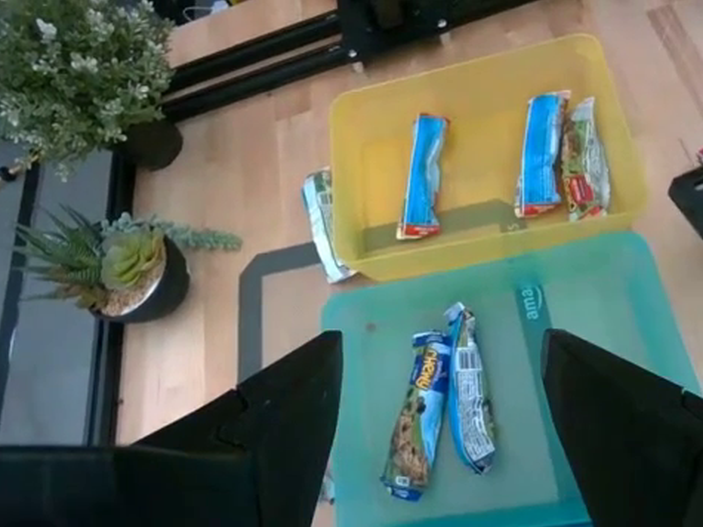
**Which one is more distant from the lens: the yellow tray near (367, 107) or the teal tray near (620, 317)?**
the yellow tray

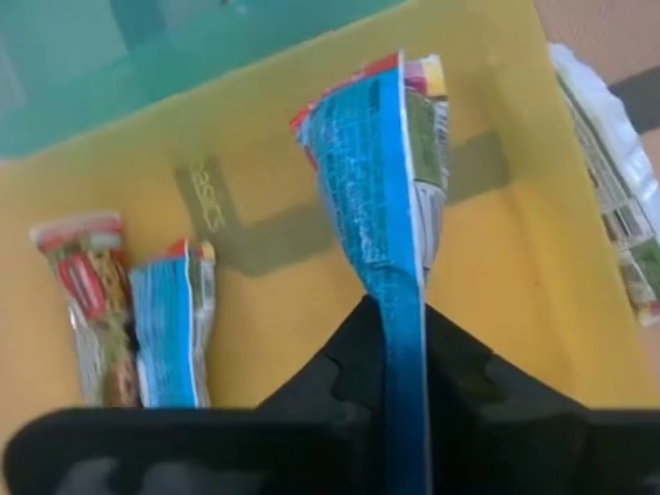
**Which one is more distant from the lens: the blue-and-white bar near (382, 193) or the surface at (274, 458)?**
the blue-and-white bar near (382, 193)

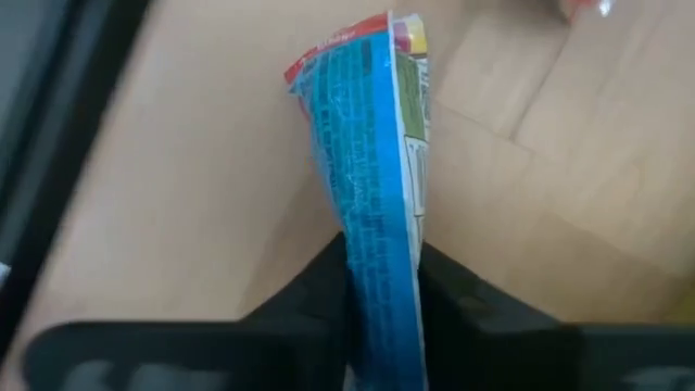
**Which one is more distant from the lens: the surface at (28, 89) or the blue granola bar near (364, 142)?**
the surface at (28, 89)

